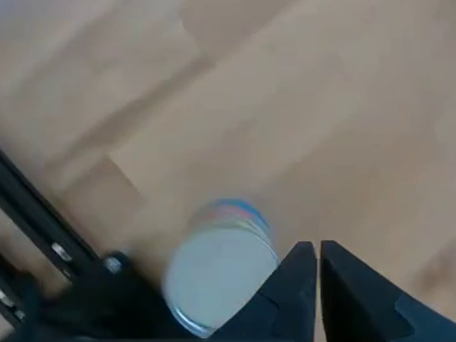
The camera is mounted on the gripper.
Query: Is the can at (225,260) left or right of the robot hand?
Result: The answer is left.
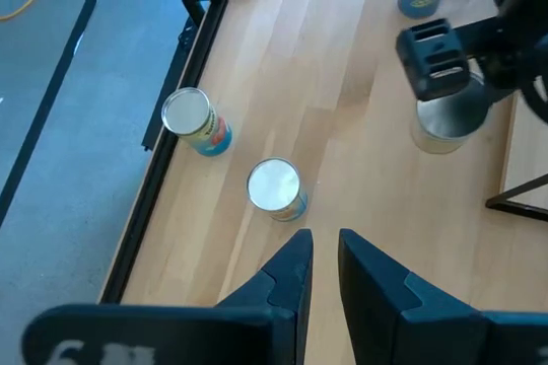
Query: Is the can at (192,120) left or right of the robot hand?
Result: The answer is left.
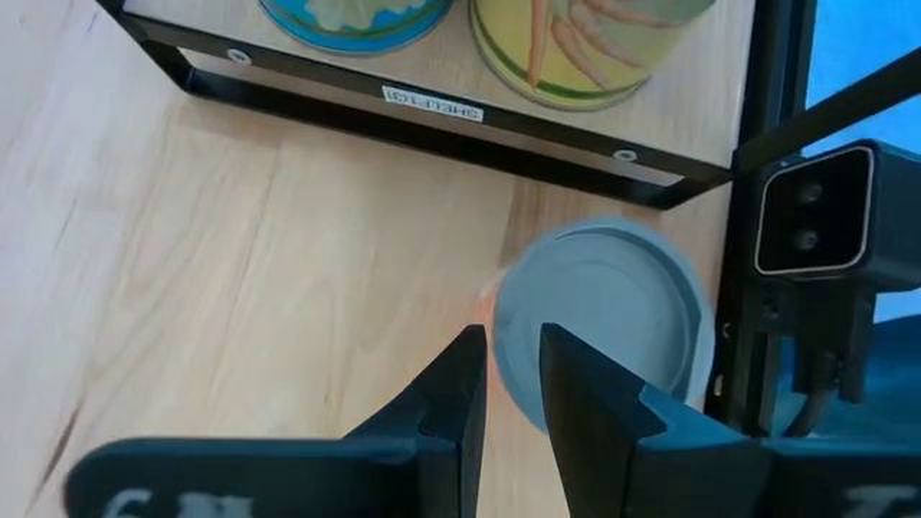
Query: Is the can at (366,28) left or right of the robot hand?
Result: The answer is left.
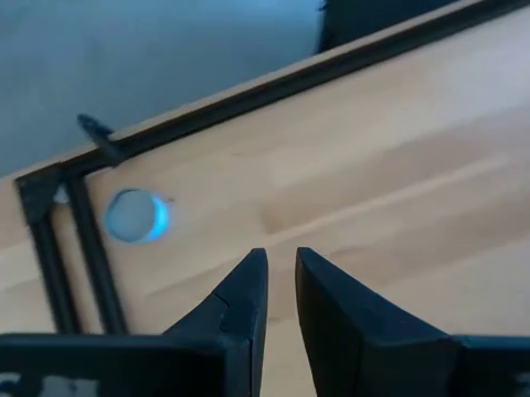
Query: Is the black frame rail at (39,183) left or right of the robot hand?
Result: The answer is left.
